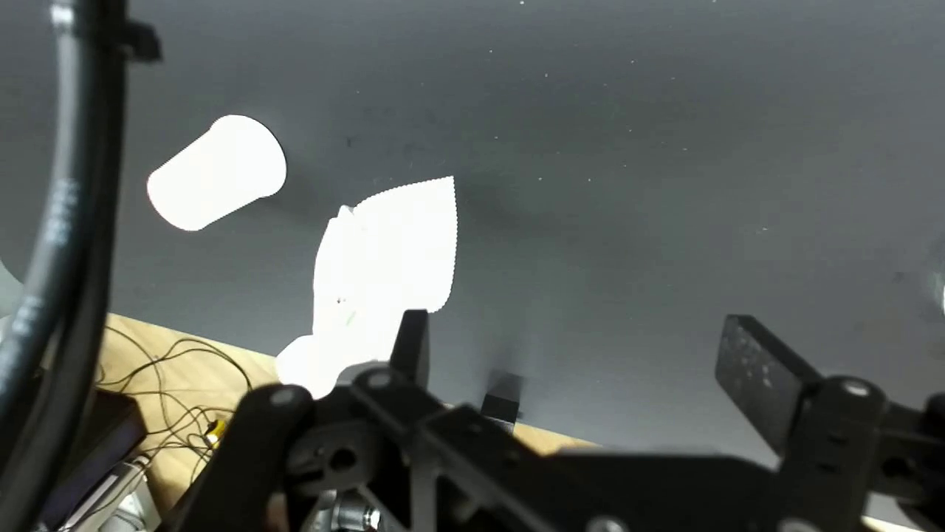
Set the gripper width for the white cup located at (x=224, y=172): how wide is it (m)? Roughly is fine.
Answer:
Probably around 0.08m.
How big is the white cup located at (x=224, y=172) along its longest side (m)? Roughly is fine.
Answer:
I make the white cup located at (x=224, y=172) about 0.13m.
